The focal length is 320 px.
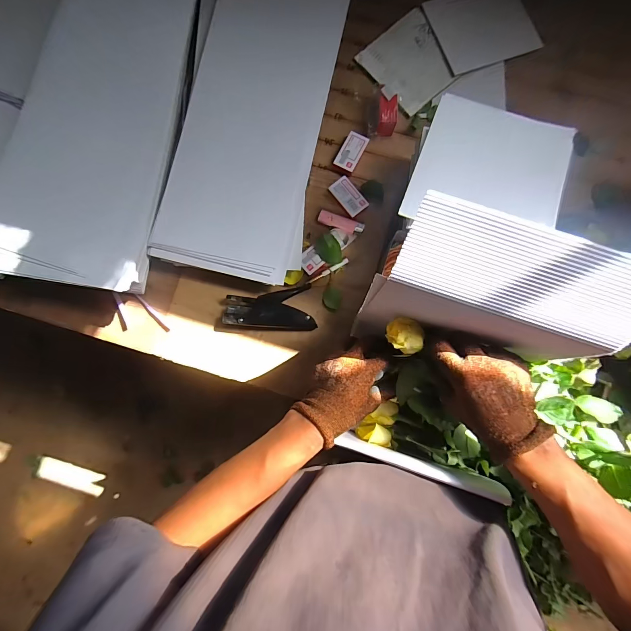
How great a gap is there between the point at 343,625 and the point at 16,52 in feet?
3.321

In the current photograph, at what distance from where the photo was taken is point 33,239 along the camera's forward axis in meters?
0.496

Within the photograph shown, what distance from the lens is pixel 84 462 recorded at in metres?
1.424

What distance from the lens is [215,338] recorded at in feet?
1.820

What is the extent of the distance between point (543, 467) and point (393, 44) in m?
0.705

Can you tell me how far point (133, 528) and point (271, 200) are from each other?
1.565ft

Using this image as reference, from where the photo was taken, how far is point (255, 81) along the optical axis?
0.579 m

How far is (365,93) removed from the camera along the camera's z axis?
22.66 inches

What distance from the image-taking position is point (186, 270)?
56.3 centimetres

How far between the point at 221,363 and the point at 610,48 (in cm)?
88.5

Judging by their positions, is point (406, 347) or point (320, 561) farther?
point (406, 347)

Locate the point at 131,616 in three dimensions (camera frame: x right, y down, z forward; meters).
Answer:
(-0.120, 0.196, 0.209)

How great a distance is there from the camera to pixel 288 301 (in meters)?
0.546

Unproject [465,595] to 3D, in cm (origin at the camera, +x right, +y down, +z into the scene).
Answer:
(11.0, 20.5, 23.5)

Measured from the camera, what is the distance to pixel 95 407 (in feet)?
4.743

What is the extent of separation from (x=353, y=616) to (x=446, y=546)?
0.131 m

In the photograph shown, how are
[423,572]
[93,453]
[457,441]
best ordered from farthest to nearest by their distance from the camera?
[93,453] → [457,441] → [423,572]

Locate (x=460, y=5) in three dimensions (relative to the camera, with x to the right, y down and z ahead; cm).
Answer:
(25.9, -55.3, 57.2)

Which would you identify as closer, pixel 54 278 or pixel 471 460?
pixel 471 460

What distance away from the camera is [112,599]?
0.215m

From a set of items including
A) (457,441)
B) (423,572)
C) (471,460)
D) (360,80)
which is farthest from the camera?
(360,80)

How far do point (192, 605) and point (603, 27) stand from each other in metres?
0.993

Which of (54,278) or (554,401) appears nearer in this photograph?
(554,401)
